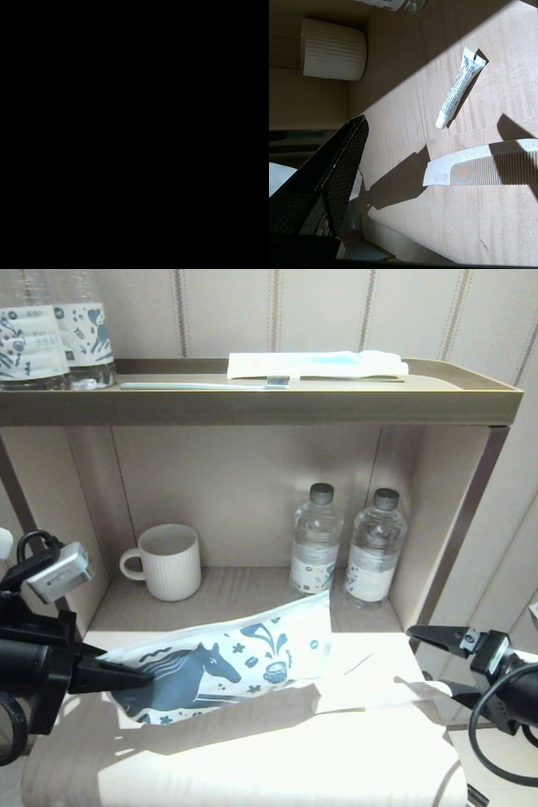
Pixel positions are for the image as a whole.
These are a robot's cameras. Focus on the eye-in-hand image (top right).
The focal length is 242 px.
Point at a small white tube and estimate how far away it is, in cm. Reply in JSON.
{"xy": [459, 87], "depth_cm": 18.9}
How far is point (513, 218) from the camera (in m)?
0.161
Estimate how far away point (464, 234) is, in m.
0.206
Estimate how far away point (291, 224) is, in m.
0.062
